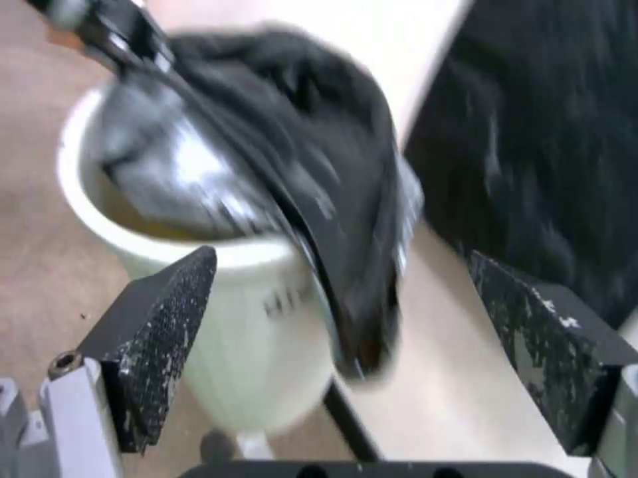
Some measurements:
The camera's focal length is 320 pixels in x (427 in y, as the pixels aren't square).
the spot at pixel 626,249 z-depth - 32.3 cm
sensor-to-spot at pixel 591,240 distance - 34.2 cm
camera range to the spot at pixel 373,33 - 58.3 cm
depth reading for the spot at pixel 575,144 - 35.0 cm
the spot at pixel 450,376 or the spot at pixel 537,222 farther away - The spot at pixel 450,376
estimated 3D distance, the spot at pixel 450,376 to the spot at pixel 414,318 - 9.2 cm
the spot at pixel 537,222 / the spot at pixel 626,249 distance - 8.0 cm
